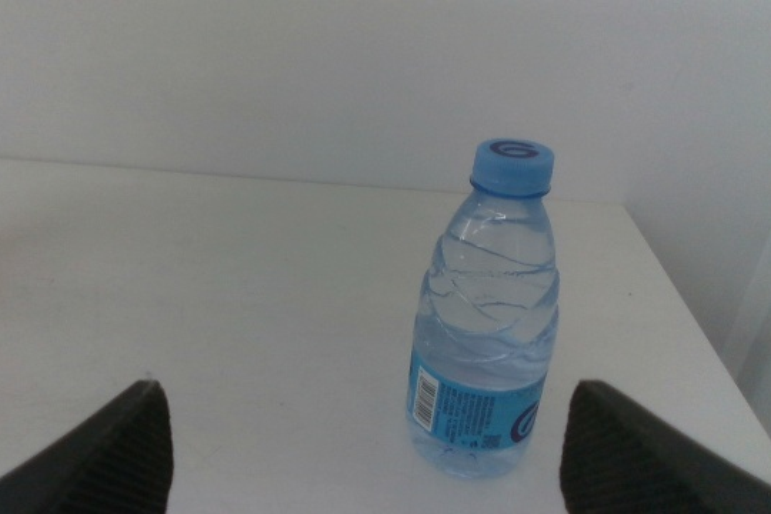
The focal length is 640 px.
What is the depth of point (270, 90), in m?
0.598
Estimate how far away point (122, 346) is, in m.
0.394
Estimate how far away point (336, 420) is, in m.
0.347
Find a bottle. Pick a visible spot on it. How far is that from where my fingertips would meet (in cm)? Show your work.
Where the fingertips would meet: pixel (370, 428), depth ≈ 11.9 cm
Bottle: pixel (487, 314), depth ≈ 26.7 cm
Ahead = object depth - fingertip depth = 26.7 - 11.9 = 14.8 cm
Right of the fingertips ≈ 5.7 cm
Down from the fingertips ≈ -0.8 cm
Straight-line distance = √(ahead² + right² + down²) = √(14.8² + 5.7² + (-0.8)²) = 15.9 cm
